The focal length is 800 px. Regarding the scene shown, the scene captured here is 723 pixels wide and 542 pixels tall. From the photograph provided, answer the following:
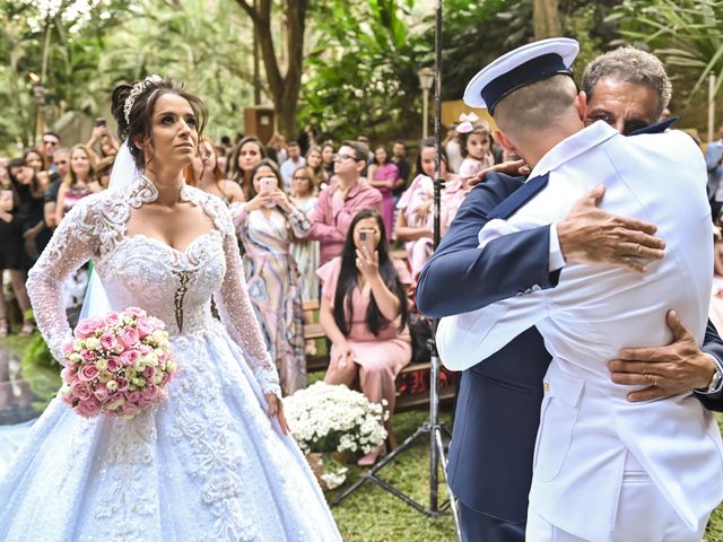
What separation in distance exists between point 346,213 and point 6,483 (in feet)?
14.2

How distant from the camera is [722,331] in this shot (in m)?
4.18

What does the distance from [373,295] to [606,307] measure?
3.60m

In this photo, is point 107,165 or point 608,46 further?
point 608,46

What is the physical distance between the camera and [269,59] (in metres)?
15.5

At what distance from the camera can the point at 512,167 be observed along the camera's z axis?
1.93 m

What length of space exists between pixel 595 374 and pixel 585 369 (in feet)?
0.08

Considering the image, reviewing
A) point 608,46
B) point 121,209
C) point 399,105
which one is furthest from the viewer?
point 399,105

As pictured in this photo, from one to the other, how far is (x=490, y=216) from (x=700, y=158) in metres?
0.43

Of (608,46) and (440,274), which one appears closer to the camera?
(440,274)

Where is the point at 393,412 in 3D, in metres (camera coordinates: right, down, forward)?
(0.21, 0.93, 5.21)

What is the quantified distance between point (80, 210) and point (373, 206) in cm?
406

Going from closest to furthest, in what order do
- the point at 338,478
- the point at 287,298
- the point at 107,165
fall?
1. the point at 338,478
2. the point at 287,298
3. the point at 107,165

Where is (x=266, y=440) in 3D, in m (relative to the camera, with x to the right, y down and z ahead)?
(-0.34, 0.60, 2.82)

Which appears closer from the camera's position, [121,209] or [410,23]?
[121,209]

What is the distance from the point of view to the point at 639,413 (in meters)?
1.56

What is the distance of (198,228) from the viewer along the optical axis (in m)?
2.88

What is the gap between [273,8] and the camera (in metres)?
23.4

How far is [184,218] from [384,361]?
2410 mm

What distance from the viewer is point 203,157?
298 cm

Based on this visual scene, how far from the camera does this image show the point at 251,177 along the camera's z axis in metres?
6.04

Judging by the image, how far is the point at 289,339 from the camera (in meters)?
5.61

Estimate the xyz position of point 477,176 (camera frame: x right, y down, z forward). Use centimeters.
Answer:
(29, -24, 201)
